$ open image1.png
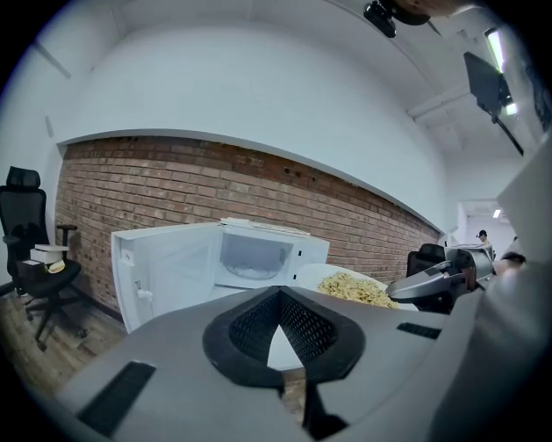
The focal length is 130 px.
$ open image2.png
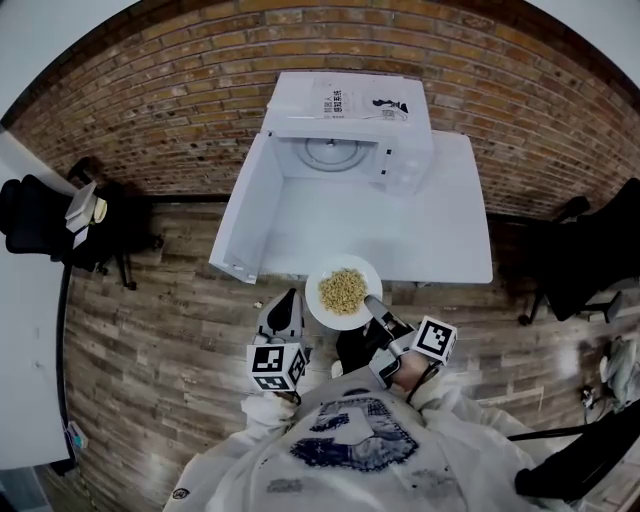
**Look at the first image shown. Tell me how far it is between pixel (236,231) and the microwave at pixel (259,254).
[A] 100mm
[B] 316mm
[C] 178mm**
B

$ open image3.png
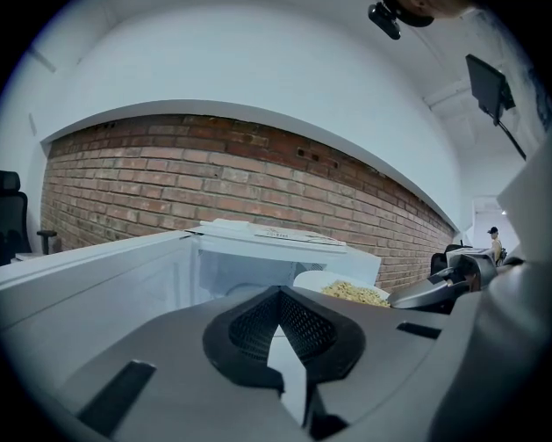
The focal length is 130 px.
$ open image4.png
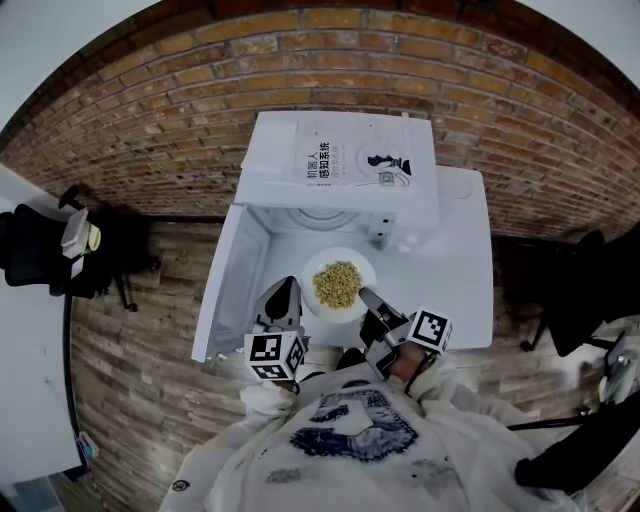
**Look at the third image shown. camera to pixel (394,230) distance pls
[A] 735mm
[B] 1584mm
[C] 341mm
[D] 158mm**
A

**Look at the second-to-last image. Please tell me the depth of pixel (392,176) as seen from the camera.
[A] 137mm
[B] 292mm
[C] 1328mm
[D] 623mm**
D

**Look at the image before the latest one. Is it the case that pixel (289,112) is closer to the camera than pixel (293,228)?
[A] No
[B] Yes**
B

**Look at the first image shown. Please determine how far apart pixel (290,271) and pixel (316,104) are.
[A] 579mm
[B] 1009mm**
B

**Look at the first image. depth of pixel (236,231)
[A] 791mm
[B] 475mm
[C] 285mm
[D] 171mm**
B

